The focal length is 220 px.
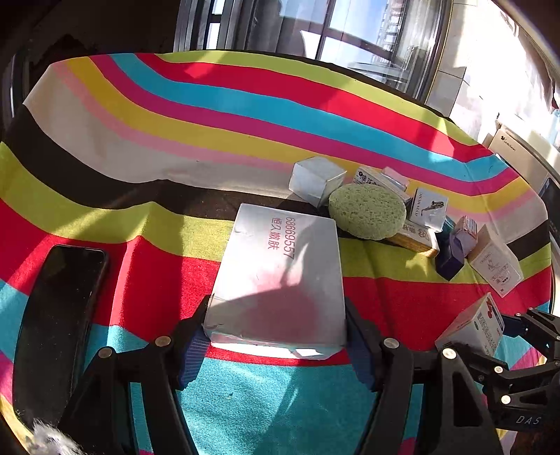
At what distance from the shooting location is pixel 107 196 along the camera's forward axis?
16.7cm

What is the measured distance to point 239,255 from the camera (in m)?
0.11

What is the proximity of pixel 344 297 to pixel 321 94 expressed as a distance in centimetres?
37.6

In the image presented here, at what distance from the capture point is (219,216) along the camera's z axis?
178 millimetres

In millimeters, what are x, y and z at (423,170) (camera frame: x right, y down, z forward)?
(290, -138, 338)

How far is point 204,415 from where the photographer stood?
3.08 inches

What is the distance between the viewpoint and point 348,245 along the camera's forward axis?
0.18 meters

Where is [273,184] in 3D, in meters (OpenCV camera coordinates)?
(-0.004, -0.060, 0.228)

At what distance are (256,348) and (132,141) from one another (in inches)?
10.77

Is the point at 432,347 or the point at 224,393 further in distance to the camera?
the point at 432,347

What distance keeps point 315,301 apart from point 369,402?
0.08m

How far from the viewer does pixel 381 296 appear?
0.15 metres

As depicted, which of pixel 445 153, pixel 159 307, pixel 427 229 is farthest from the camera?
pixel 445 153

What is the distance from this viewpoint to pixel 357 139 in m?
0.33

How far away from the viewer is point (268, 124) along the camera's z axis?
301 millimetres

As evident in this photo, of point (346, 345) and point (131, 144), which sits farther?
point (131, 144)

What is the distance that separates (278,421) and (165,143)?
0.30m

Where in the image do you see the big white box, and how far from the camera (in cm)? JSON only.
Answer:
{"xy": [280, 277], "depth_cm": 10.7}
